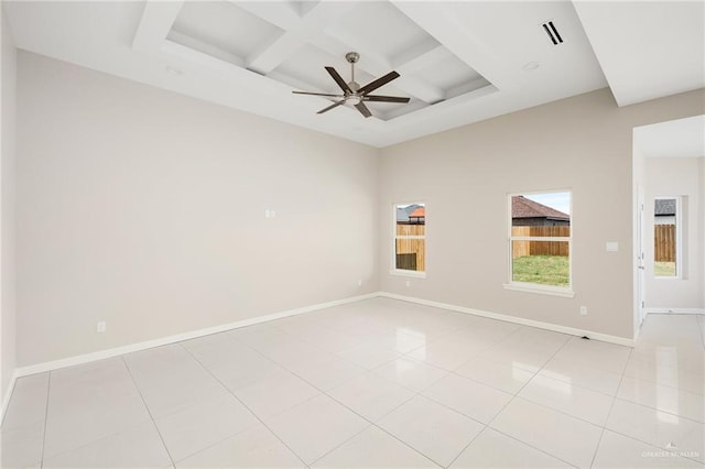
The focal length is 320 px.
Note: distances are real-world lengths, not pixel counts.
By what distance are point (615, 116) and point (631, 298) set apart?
7.32 ft

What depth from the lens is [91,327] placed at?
3.49 m

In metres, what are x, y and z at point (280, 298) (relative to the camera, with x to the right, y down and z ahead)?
(-1.16, 1.04, 5.18)

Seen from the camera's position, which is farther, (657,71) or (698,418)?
(657,71)

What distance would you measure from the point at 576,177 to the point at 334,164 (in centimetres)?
379

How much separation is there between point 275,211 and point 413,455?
12.9 ft

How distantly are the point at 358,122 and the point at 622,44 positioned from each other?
3.38 metres

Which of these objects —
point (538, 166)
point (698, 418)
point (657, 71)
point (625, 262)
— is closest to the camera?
point (698, 418)

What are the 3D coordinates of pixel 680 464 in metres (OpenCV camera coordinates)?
(1.93, 1.35, 1.90)

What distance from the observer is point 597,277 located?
4113 millimetres

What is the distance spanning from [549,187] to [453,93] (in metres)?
1.91

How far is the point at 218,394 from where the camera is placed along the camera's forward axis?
2.72 metres

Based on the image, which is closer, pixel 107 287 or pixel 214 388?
pixel 214 388

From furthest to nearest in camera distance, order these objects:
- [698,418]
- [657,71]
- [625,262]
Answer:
[625,262]
[657,71]
[698,418]

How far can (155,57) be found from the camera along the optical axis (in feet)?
10.8

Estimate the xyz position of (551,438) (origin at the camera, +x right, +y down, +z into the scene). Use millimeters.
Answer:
(1303, 1339, 2107)

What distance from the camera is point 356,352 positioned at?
3.65 metres

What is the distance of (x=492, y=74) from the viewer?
3641 millimetres

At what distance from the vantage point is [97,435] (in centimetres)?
219

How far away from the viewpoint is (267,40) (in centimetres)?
336

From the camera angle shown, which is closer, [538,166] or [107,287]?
[107,287]

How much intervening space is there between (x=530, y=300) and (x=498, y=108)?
2.82m

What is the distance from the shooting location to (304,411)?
2.46m
